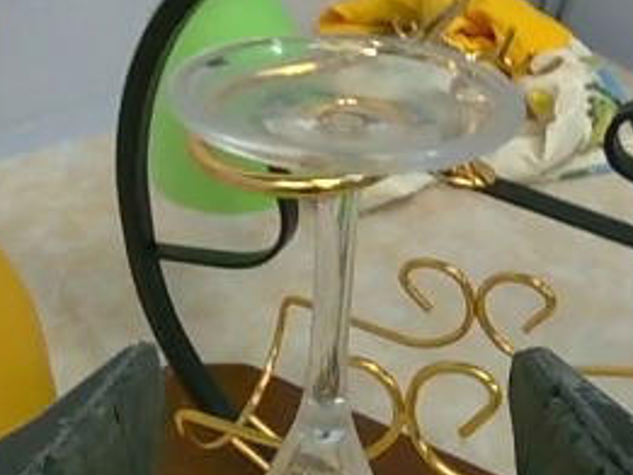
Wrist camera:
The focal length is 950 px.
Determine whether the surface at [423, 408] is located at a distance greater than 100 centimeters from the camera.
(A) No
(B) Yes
A
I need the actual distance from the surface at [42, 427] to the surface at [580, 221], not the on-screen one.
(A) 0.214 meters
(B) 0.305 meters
A
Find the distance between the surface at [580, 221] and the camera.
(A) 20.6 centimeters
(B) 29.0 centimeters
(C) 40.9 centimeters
B
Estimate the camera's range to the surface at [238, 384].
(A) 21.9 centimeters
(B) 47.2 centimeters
B
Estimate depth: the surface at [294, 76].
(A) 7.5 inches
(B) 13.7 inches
A
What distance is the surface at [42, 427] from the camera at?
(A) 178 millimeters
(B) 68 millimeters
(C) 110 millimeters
C
